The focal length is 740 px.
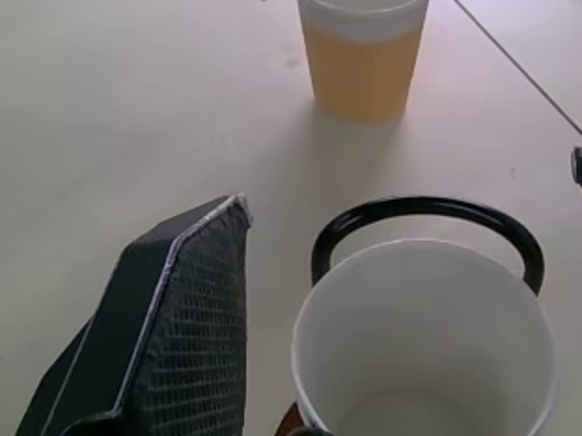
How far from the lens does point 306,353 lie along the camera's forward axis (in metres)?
0.224

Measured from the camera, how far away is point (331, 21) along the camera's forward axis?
1.172ft

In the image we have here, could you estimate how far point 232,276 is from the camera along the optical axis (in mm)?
98

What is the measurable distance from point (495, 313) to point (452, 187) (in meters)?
0.158

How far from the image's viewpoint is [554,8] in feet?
1.562

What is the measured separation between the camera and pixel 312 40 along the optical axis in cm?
38.4

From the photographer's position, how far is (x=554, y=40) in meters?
0.456

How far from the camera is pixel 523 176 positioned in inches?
15.17

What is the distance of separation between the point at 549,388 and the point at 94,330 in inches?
6.57

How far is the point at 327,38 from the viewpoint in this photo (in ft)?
1.214

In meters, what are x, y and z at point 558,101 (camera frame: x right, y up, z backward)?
(0.158, 0.069, -0.420)

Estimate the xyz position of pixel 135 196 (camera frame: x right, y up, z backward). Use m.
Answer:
(-0.081, 0.012, -0.393)

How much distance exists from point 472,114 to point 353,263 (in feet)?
0.734

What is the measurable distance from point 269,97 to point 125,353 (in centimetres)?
38.1

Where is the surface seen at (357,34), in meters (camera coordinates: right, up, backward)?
(0.033, 0.091, -0.360)

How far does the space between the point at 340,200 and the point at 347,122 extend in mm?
59

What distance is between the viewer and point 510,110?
418mm

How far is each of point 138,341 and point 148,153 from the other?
354 mm
